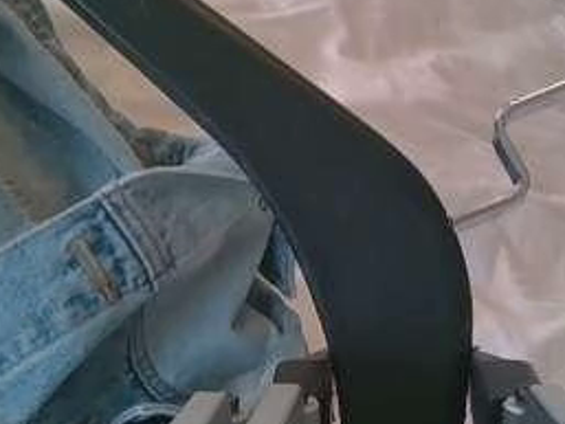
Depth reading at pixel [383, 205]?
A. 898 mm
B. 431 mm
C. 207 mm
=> C.
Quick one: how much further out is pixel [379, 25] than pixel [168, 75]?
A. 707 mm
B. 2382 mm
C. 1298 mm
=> A.
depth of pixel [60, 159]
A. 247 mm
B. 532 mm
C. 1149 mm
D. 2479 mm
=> B.
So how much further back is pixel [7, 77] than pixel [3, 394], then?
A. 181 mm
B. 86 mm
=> A.
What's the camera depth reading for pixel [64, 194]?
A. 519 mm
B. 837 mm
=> A.
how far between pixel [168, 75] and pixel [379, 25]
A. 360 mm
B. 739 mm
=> B.
